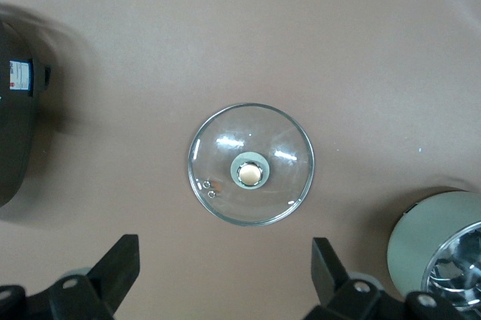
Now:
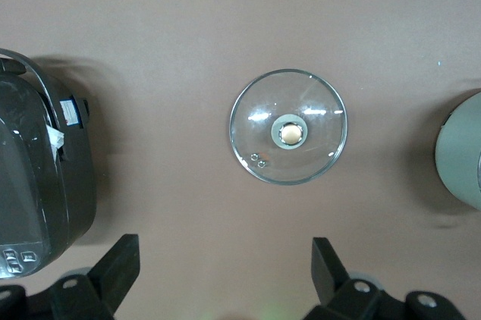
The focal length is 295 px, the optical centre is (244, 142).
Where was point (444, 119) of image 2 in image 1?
[408, 206]
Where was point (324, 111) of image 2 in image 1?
[293, 160]
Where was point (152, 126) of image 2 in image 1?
[111, 117]
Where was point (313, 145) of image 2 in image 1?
[273, 189]
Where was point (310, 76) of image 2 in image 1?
[290, 120]
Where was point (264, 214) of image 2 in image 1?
[199, 246]
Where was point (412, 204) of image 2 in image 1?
hidden
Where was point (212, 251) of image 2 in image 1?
hidden
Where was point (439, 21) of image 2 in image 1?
[432, 109]
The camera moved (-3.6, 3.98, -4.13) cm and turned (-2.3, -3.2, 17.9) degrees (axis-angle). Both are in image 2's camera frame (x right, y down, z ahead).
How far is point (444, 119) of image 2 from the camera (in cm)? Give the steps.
In image 1: (408, 206)
Lens distortion: small
With the camera's turn undone = (408, 206) rotated by (2.3, 3.2, -17.9) degrees = (440, 138)
Shift in y = 138 − 119 = 19 px
Pixels from centre = 138 − 142 = -4 px
Depth = (focal length × move down − pixels from centre × move ahead) / shift = (295 × 3.98 − (-4) × (-4.13)) / 19 = (1174.1 − 16.52) / 19 = 1157.58 / 19 = 60.9 cm
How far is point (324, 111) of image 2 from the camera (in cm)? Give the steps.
In image 1: (293, 160)
Lens distortion: small
With the camera's turn undone = (293, 160) rotated by (2.3, 3.2, -17.9) degrees = (311, 130)
Shift in y = 130 − 111 = 19 px
Pixels from centre = 130 − 142 = -12 px
Depth = (focal length × move down − pixels from centre × move ahead) / shift = (295 × 3.98 − (-12) × (-4.13)) / 19 = (1174.1 − 49.56) / 19 = 1124.54 / 19 = 59.2 cm
